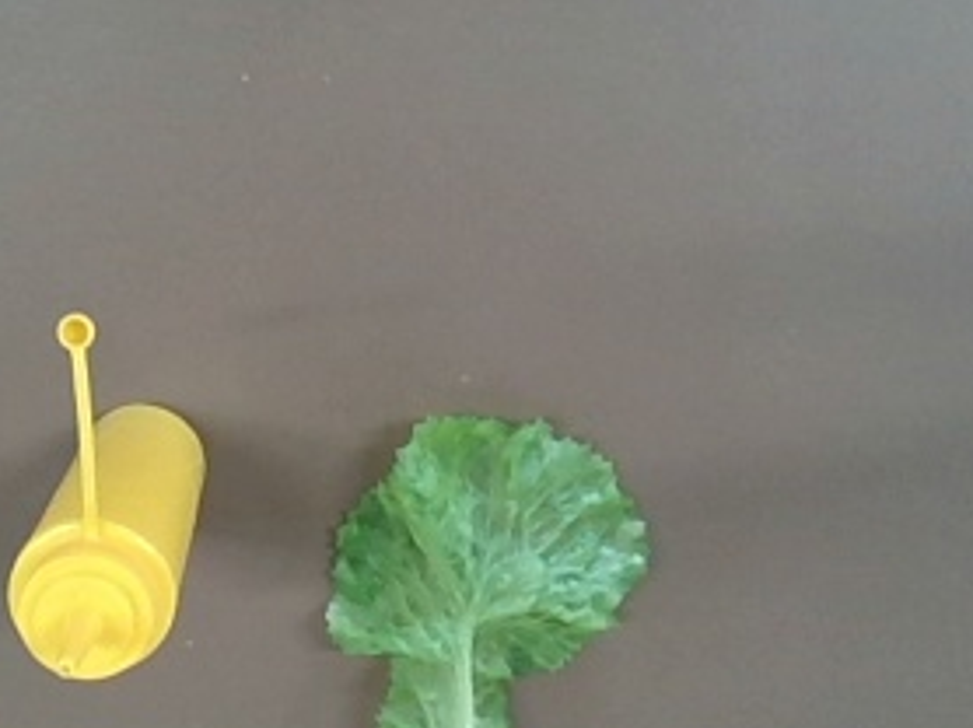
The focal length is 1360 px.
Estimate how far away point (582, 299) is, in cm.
50.3
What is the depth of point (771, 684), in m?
0.549
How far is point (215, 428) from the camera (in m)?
0.513
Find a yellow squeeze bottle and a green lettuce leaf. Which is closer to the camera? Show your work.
Yellow squeeze bottle: at (106, 551), depth ≈ 37.3 cm
Green lettuce leaf: at (481, 568), depth ≈ 51.2 cm
Compare the depths: 37.3 < 51.2
Closer to the camera: yellow squeeze bottle
